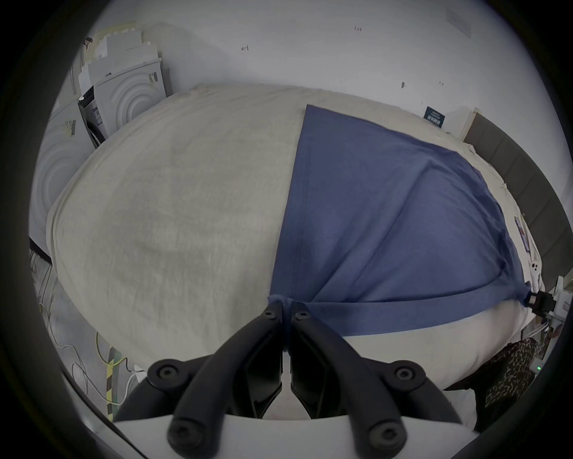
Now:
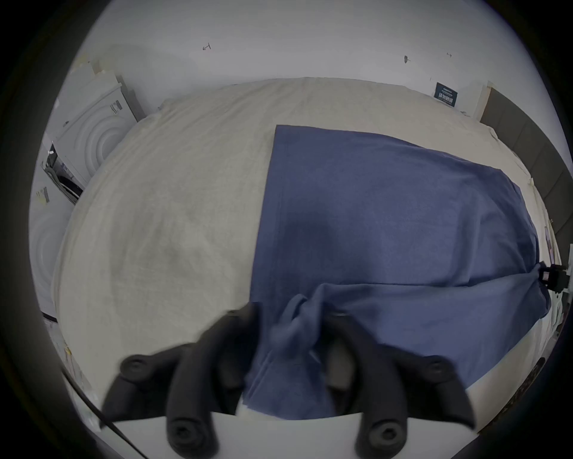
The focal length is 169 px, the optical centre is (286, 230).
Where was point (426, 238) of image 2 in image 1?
[391, 157]
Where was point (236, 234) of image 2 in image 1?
[288, 135]
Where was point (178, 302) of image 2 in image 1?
[246, 155]
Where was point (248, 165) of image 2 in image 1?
[290, 117]
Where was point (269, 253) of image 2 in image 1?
[307, 142]
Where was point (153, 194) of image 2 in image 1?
[217, 122]
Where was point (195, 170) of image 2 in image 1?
[252, 115]
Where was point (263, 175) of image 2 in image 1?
[300, 121]
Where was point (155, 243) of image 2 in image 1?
[226, 137]
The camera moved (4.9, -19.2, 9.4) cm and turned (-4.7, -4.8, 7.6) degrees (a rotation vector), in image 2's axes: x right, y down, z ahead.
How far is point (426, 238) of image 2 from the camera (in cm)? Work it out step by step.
Same point in image 1: (391, 157)
Lens distortion: too large to triangulate
Estimated depth ≈ 13.9 cm
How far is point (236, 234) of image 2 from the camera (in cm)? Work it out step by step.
Same point in image 1: (288, 135)
Lens distortion: too large to triangulate
Estimated depth ≈ 16.0 cm
